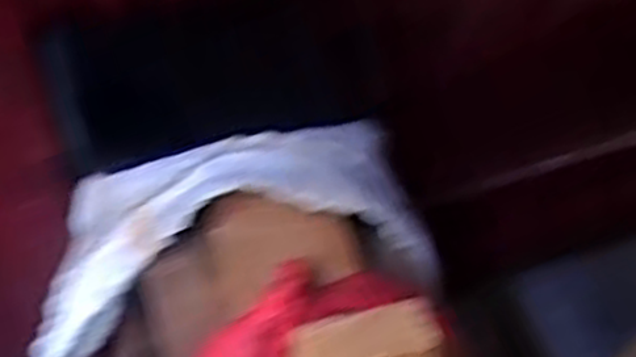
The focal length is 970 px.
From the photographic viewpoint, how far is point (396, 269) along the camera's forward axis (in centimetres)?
47.1

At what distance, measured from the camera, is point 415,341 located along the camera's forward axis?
0.31 m

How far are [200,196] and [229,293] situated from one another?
0.155ft

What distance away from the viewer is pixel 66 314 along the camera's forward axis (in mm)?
475

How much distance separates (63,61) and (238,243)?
0.421ft

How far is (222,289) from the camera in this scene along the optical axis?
452 mm

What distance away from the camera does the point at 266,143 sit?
1.526 ft

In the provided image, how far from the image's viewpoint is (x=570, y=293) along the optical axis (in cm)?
89.0

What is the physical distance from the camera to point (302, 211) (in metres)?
0.45

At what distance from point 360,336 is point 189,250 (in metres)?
0.17

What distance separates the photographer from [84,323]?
0.47 metres

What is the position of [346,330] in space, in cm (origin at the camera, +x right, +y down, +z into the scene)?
(0.9, 4.9, 31.1)

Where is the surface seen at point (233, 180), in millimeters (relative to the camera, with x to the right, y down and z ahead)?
(-39, 1, 448)

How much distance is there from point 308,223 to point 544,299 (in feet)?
1.65

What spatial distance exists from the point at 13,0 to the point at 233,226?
0.14 metres

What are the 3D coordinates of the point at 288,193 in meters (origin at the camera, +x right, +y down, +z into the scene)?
(-0.014, 0.007, 0.448)

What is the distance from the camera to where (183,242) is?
46.4 cm

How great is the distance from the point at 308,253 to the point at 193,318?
0.06 meters
